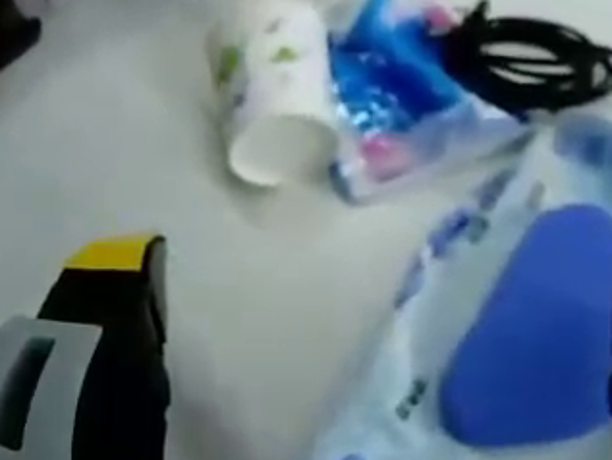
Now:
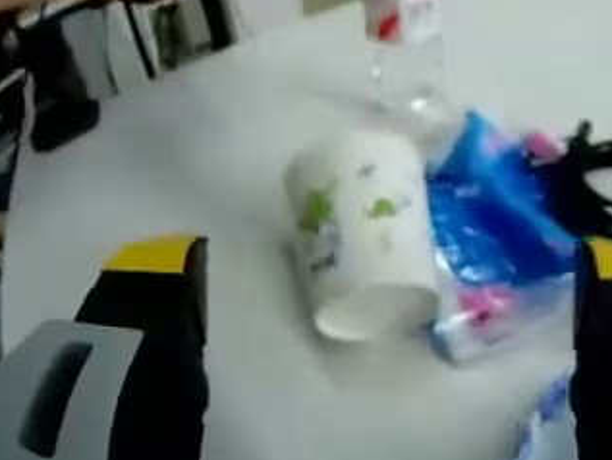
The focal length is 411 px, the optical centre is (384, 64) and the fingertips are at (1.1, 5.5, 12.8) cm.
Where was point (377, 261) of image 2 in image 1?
[278, 94]
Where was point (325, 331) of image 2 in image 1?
[238, 173]
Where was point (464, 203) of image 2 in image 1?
[366, 65]
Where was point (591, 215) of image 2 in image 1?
[484, 76]
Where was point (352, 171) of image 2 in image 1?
[260, 27]
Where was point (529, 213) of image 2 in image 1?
[424, 69]
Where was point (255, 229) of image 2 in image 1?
[181, 97]
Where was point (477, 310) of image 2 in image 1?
[374, 153]
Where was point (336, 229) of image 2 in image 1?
[245, 74]
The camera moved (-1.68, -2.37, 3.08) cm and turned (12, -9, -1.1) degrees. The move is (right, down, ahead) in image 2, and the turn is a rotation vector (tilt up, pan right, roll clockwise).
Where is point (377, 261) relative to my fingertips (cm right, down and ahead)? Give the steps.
In image 1: (278, 94)
Lens distortion: too large to triangulate
Depth by eye ≈ 13.9 cm
Right of the camera ≈ -0.3 cm
Down from the camera ≈ 7.2 cm
Offset = (right, down, depth) - fingertips = (-0.3, 7.2, 13.9) - (1.1, 5.5, 12.8) = (-1.4, 1.7, 1.1) cm
Between the fingers? maybe
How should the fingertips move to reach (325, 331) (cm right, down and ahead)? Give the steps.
In image 1: (238, 173)
Lens distortion: too large to triangulate
Depth by eye ≈ 14.3 cm
Right of the camera ≈ -2.5 cm
Down from the camera ≈ 11.1 cm
Offset = (right, down, depth) - fingertips = (-2.5, 11.1, 14.3) - (1.1, 5.5, 12.8) = (-3.6, 5.6, 1.5) cm
Between the fingers? no
